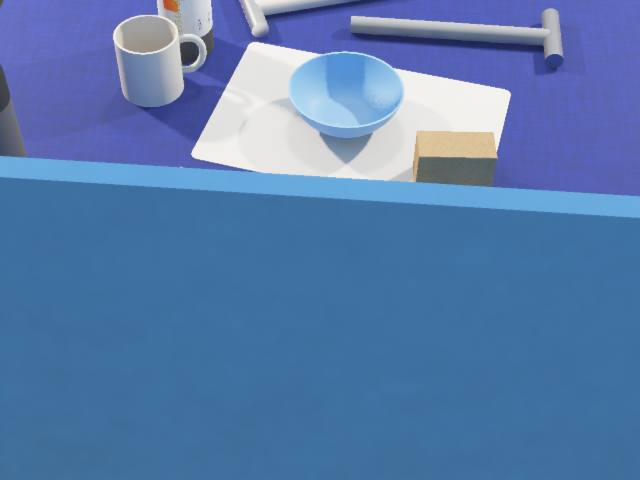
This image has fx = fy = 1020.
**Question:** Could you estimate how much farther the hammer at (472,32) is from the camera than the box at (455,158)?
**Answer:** 0.24 metres

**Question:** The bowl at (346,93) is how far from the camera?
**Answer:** 1.44 metres

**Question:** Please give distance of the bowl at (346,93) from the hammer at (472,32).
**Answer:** 0.23 metres

